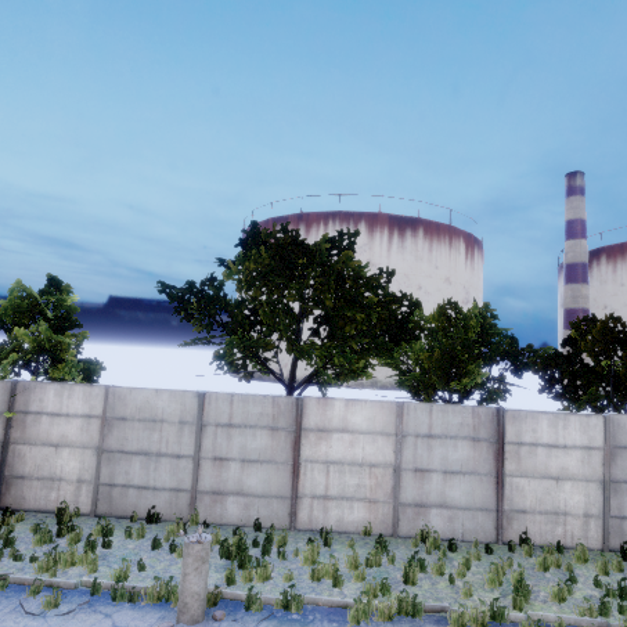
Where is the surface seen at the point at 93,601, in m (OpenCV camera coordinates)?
(-4.18, 5.56, 9.19)

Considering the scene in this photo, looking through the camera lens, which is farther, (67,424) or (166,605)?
(67,424)

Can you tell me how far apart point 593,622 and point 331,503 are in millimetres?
6681

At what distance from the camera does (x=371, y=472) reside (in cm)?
1272

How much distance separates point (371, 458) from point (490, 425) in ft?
11.7

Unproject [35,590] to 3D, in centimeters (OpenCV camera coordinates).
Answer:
(-521, 526, 913)

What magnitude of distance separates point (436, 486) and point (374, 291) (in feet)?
26.1

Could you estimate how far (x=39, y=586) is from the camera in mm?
9215

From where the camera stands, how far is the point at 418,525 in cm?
1240

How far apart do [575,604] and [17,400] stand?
15719 millimetres

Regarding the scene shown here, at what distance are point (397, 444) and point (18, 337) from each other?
41.0 ft

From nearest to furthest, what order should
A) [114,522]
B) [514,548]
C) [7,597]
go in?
1. [7,597]
2. [514,548]
3. [114,522]

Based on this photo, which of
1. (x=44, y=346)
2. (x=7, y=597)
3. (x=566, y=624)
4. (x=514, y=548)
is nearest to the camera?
(x=566, y=624)

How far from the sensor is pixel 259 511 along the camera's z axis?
42.7 feet

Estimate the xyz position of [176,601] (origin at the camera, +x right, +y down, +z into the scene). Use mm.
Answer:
(-2575, 5551, 9000)

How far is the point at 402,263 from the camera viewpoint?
76644mm

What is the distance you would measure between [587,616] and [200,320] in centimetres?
1329

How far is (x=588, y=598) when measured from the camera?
9.27 m

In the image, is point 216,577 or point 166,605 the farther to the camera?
point 216,577

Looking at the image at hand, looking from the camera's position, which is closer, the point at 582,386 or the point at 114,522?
the point at 114,522

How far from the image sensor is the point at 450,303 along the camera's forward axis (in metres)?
18.7

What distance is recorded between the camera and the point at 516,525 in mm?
12005

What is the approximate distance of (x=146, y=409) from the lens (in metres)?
13.7
